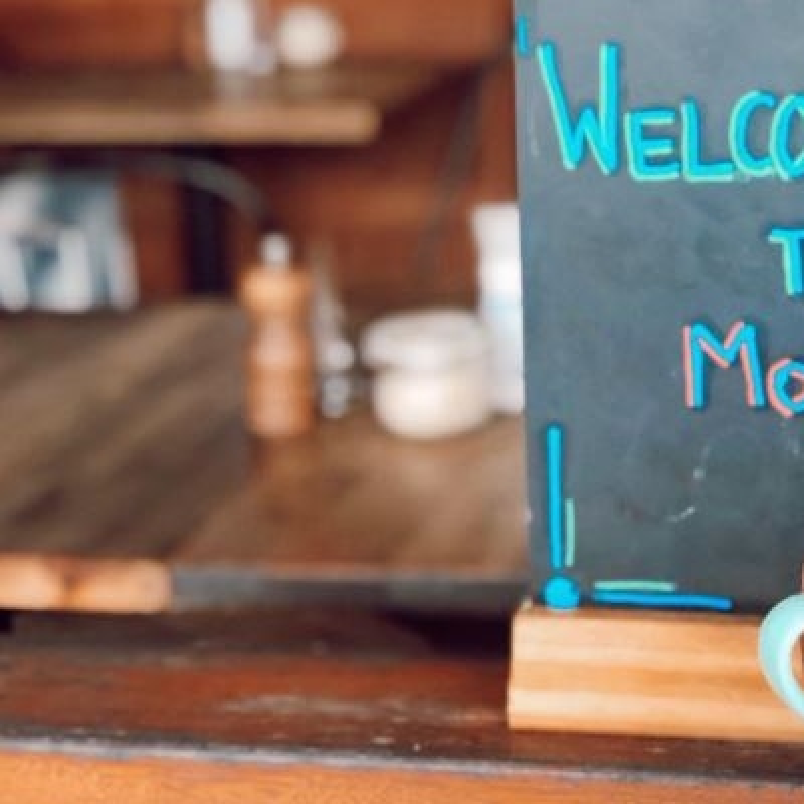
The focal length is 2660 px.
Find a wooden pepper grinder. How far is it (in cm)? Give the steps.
Location: (278, 344)
Opposite edges: (274, 234), (282, 437)
Size in the image = √((282 - 274)² + (437 - 234)²) = 203 px
Physical size ≈ 13.4 cm
Distance = focal length · physical size / size in the image = 2660 · 13.4 / 203 = 175.6 cm
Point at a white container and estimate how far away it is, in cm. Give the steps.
Location: (501, 300)
Opposite edges: (495, 204), (509, 413)
Size in the image = √((509 - 495)² + (413 - 204)²) = 209 px
Physical size ≈ 14.3 cm
Distance = focal length · physical size / size in the image = 2660 · 14.3 / 209 = 182.0 cm
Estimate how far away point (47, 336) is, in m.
1.98
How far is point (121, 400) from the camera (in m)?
1.80
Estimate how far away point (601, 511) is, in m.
1.17
